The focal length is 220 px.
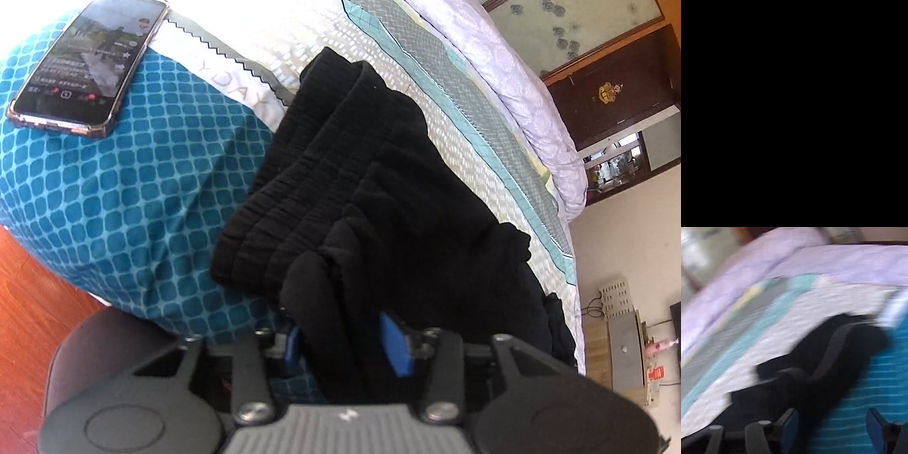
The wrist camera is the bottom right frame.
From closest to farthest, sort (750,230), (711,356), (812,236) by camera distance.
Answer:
(711,356)
(812,236)
(750,230)

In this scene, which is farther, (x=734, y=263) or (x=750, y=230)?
(x=750, y=230)

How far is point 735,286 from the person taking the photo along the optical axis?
1014 millimetres

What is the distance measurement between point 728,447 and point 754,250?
1.057 m

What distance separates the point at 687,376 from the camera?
0.567 m

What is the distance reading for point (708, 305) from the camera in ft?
3.329

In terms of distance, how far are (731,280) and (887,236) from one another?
1481 mm

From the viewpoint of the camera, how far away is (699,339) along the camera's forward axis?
2.567 feet

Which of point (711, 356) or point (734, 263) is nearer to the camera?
point (711, 356)

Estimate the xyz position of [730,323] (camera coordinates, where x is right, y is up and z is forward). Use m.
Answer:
(-0.187, 0.050, 0.637)

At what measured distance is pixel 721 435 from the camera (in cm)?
8.2

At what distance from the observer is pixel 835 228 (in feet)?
8.764

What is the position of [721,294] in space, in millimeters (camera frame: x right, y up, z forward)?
(-353, 220, 1015)

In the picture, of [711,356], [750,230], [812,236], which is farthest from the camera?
[750,230]

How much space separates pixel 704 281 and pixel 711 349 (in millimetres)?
1774

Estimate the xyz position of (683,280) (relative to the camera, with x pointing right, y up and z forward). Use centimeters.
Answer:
(-113.6, 61.3, 201.1)

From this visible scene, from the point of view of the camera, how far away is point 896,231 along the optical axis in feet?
5.209

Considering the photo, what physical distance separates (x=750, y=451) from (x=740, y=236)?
7.659ft

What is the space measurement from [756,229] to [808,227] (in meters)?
1.491

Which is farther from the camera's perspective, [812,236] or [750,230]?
[750,230]

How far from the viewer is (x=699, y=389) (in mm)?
438

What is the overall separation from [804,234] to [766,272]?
28.4cm

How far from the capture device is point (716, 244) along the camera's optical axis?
6.588 ft
